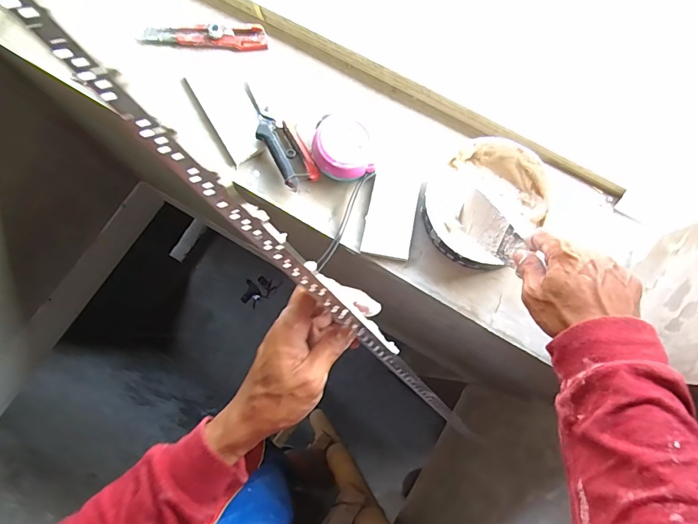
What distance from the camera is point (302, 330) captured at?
1.084ft

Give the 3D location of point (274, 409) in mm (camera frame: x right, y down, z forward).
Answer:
(-56, 111, 319)

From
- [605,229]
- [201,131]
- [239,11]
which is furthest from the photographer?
[239,11]

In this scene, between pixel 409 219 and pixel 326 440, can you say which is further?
pixel 326 440

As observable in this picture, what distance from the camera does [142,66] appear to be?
1.821 feet

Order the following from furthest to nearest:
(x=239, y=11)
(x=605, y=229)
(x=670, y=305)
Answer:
(x=239, y=11)
(x=605, y=229)
(x=670, y=305)

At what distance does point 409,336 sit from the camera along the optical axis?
2.753 ft

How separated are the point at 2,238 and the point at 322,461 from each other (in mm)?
985

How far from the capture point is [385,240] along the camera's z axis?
0.502 metres

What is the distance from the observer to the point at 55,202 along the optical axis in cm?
89.8

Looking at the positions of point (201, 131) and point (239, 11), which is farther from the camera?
point (239, 11)

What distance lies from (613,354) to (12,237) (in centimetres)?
105.3

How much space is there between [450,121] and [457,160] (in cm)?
32.4

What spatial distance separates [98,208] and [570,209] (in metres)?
1.049

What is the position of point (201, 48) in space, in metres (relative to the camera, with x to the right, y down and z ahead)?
(-0.200, -0.290, 0.576)

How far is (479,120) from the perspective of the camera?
797 millimetres

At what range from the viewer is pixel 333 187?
529 mm

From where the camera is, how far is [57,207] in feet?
2.992

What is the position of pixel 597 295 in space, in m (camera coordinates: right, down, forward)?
(0.194, 0.026, 0.334)

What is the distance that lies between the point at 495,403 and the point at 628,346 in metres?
0.604

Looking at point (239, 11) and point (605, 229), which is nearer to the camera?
point (605, 229)

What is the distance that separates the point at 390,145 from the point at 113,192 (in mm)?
829

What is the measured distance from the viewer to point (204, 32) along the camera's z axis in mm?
576
